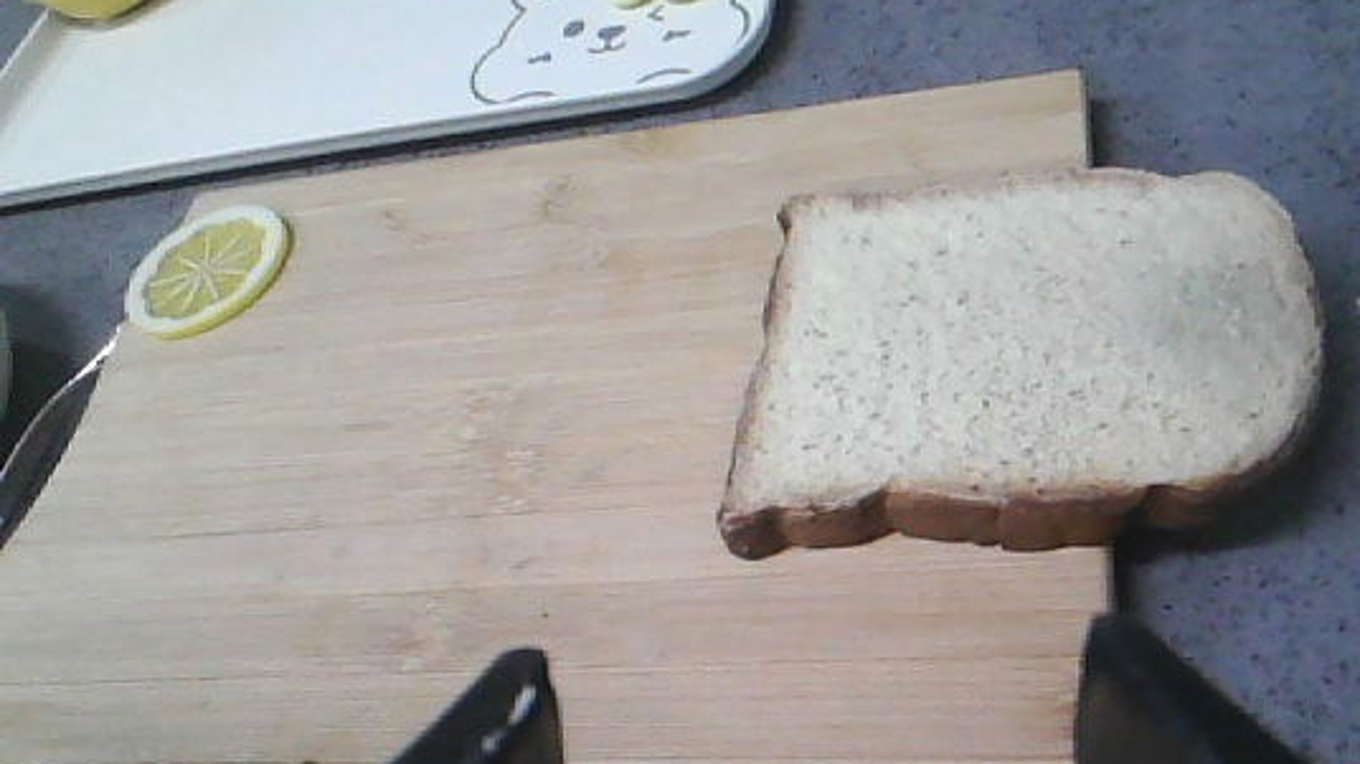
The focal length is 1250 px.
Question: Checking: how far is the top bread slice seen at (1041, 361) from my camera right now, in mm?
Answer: That's 300 millimeters.

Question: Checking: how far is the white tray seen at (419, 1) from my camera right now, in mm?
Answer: That's 547 millimeters.

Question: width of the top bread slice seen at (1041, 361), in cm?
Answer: Around 13.4 centimeters across.

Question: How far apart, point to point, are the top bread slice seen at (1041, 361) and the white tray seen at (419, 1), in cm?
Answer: My estimate is 37.1 centimeters.

